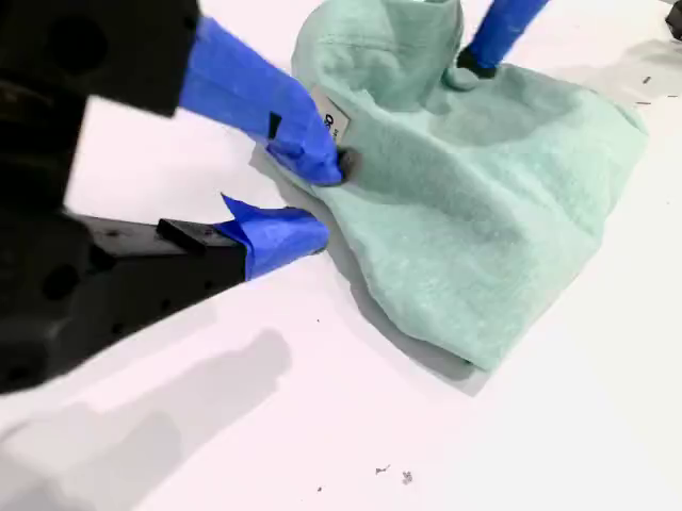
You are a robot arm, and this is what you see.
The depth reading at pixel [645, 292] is 166mm.
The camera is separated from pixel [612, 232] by 184mm.
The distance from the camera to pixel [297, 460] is 118mm.
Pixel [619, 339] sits 152mm from the camera.
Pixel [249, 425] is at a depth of 122mm.
